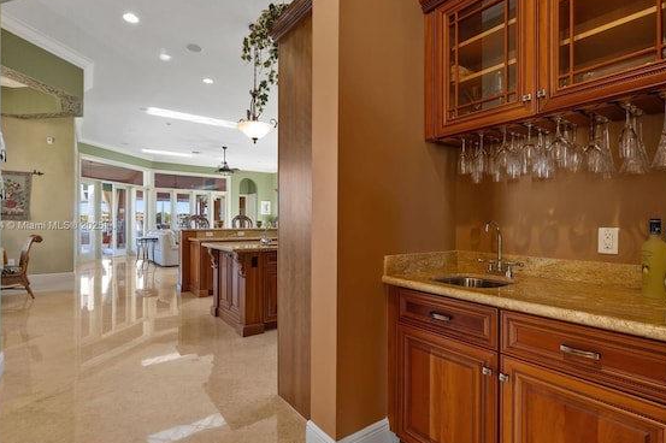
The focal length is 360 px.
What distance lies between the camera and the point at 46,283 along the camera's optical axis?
6731mm

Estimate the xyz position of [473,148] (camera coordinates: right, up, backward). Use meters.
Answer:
(0.85, 0.44, -2.17)

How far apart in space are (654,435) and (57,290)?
7589 mm

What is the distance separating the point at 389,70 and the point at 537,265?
1.33m

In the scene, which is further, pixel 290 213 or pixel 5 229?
pixel 5 229

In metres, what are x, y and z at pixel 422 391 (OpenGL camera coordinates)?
(0.43, -0.83, -1.73)

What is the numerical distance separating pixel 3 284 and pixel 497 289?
692 centimetres

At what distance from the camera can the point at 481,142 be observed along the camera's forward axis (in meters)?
2.02

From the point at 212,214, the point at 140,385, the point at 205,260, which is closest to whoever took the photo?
the point at 140,385

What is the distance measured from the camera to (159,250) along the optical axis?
941cm

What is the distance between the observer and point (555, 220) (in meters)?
1.92

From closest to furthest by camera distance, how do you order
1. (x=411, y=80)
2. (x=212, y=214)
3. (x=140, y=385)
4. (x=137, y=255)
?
1. (x=411, y=80)
2. (x=140, y=385)
3. (x=137, y=255)
4. (x=212, y=214)

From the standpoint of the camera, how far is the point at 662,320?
42.4 inches

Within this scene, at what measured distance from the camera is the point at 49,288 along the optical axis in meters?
6.31

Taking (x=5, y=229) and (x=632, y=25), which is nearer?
(x=632, y=25)

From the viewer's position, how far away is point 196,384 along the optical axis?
2666mm

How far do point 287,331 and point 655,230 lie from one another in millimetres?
2024

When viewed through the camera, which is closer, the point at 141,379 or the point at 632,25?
the point at 632,25

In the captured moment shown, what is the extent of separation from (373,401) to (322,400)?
0.90 feet

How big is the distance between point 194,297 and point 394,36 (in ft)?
16.2

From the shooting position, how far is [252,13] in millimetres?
3806

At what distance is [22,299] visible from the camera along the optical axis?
5497mm

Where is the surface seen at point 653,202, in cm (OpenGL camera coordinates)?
(144, 8, -160)
